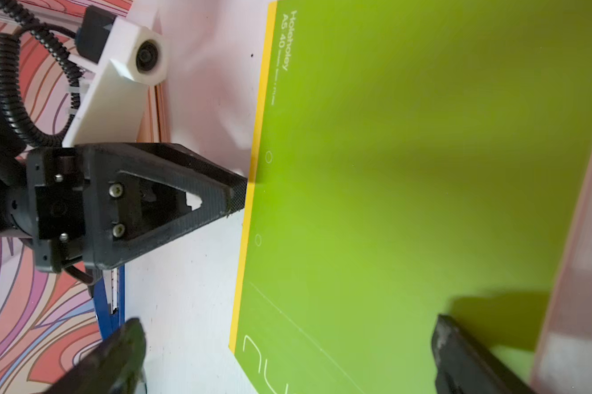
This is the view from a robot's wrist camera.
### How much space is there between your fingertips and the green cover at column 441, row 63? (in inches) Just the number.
3.8

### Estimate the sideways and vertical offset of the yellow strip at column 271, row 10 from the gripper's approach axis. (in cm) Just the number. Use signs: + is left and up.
(1.6, 8.5)

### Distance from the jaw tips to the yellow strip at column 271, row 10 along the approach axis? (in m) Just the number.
0.142

